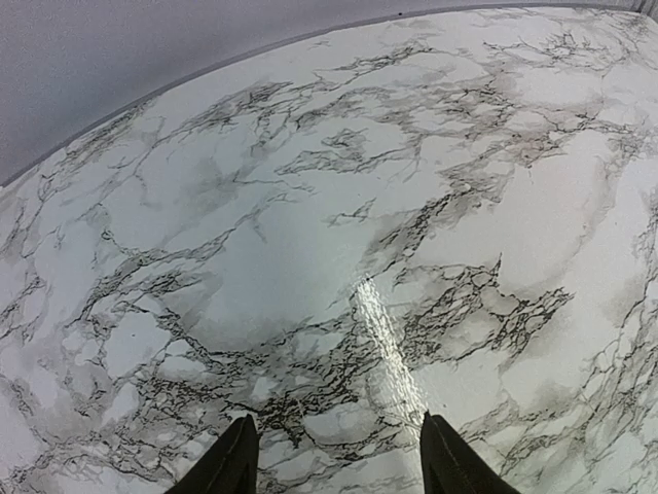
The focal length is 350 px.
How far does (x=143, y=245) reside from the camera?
23.0cm

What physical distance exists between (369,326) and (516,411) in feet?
0.332

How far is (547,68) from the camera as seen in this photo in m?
0.273

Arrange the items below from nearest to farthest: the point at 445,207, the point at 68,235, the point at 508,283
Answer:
1. the point at 508,283
2. the point at 445,207
3. the point at 68,235

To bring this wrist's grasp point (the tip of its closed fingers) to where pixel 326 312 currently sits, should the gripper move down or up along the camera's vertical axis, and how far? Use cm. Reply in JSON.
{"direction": "up", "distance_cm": 1.9}

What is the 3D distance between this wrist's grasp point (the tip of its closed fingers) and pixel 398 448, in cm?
9.7

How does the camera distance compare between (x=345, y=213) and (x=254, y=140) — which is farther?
(x=254, y=140)

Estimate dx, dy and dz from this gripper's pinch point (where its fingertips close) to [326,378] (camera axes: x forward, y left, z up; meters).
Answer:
(0.093, 0.006, -0.016)

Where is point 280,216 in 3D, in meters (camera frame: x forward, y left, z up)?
(0.228, 0.037, 0.025)

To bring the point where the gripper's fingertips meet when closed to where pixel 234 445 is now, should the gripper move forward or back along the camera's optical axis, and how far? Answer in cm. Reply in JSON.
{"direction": "back", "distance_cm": 1.8}

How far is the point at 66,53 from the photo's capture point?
23.3cm

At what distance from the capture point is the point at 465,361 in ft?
0.596

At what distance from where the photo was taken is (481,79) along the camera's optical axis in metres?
0.267

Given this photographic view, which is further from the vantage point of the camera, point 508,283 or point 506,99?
point 506,99

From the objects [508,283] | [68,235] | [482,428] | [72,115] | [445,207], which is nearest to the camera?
[482,428]

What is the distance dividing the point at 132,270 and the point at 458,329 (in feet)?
0.732

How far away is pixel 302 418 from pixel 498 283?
14.0 centimetres

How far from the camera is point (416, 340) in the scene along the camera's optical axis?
189 mm

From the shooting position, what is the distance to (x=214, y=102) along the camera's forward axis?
282 millimetres

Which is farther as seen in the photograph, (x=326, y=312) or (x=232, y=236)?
(x=232, y=236)

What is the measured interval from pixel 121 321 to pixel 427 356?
202mm

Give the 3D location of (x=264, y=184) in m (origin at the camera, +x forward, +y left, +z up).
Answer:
(0.239, 0.050, 0.049)

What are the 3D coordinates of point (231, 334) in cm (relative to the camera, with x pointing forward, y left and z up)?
(19.9, 6.2, -4.8)

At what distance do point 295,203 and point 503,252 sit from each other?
0.140m

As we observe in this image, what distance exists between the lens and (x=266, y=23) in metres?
0.305

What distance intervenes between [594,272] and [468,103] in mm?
166

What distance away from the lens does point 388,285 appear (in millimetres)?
203
